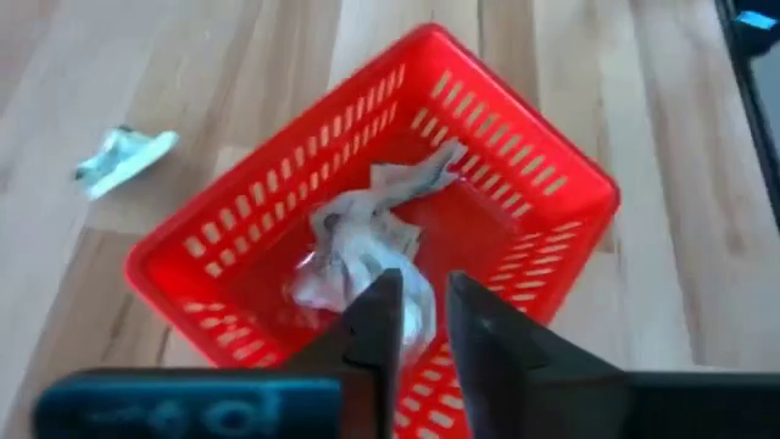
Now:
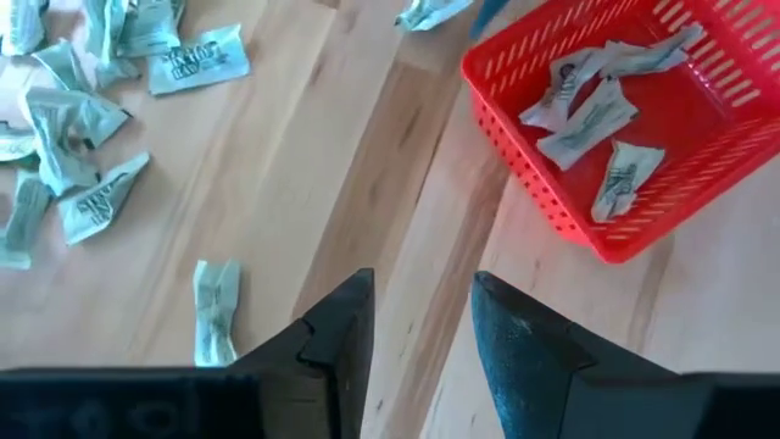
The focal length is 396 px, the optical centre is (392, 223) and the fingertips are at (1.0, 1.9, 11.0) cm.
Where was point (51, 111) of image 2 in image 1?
out of view
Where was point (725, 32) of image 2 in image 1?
[483, 148]
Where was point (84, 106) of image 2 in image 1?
out of view
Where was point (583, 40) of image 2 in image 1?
[341, 169]
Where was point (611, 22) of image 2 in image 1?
[369, 144]
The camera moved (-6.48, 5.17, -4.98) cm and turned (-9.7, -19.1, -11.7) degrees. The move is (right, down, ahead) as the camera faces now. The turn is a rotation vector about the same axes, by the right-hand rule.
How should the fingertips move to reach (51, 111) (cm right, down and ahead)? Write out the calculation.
In image 1: out of view, so can't triangulate
Depth ~ 21.6 cm
Right of the camera ~ -18.9 cm
Down from the camera ~ -6.2 cm
From the fingertips = (right, down, depth) - fingertips = (-18.9, -6.2, 21.6) - (1.0, 1.9, 11.0) = (-19.9, -8.1, 10.6) cm
Between the fingers? no
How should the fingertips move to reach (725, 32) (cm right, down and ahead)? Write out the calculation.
In image 1: (483, 148)
Lens distortion: small
Without the rotation = (483, 148) rotated by (9.7, 19.1, 11.7) degrees = (673, 97)
Parallax in y = 97 - 32 = 65 px
Pixels from centre = 97 - 223 = -126 px
Depth = (focal length * move down - pixels from centre * move ahead) / parallax = (396 * 5.17 - (-126) * (-4.98)) / 65 = (2047.32 - 627.48) / 65 = 1419.84 / 65 = 21.8 cm
Right of the camera ~ 18.6 cm
Down from the camera ~ -10.6 cm
From the fingertips = (right, down, depth) - fingertips = (18.6, -10.6, 21.8) - (1.0, 1.9, 11.0) = (17.6, -12.5, 10.8) cm
Between the fingers? no
